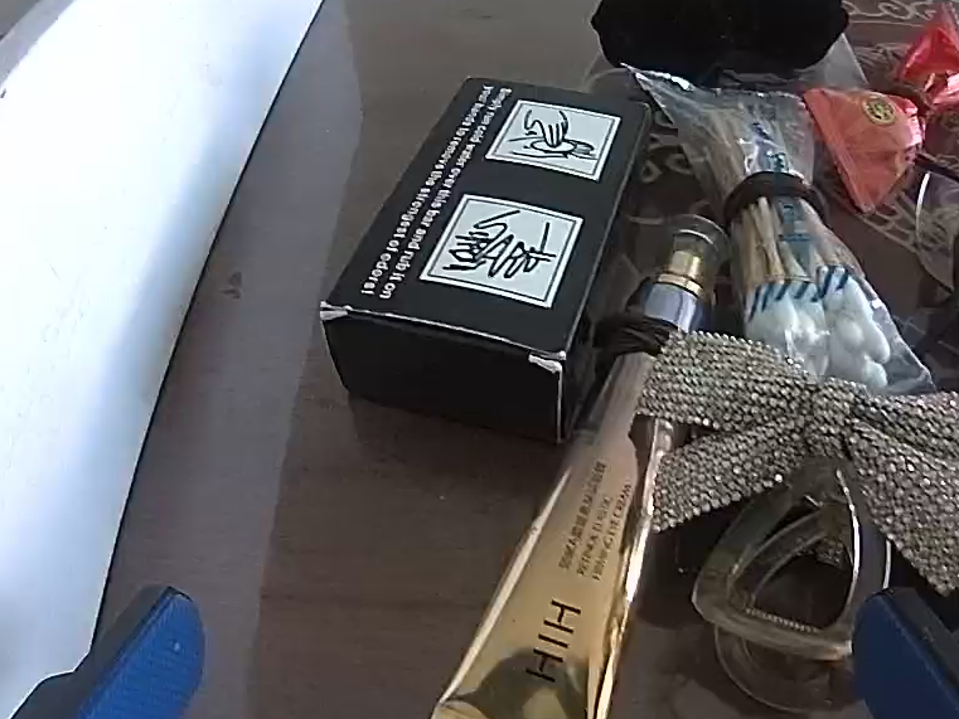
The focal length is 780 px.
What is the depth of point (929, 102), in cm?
24.3
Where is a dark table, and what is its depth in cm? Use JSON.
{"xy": [316, 533], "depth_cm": 17.4}
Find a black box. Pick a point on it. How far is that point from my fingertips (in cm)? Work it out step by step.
Where the fingertips would meet: at (522, 576), depth ≈ 13.1 cm
Black box: at (493, 243), depth ≈ 18.1 cm
Forward = object depth − fingertip depth = 18.1 − 13.1 = 5.0 cm
Right of the fingertips ≈ -0.7 cm
Down from the fingertips ≈ -6.5 cm
Distance = √(forward² + right² + down²) = √(5.0² + (-0.7)² + (-6.5)²) = 8.2 cm
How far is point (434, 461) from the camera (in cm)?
18.6
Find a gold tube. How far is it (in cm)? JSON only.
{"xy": [562, 602], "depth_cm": 15.4}
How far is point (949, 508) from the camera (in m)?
0.11
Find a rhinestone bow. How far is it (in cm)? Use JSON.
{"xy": [858, 445], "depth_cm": 12.4}
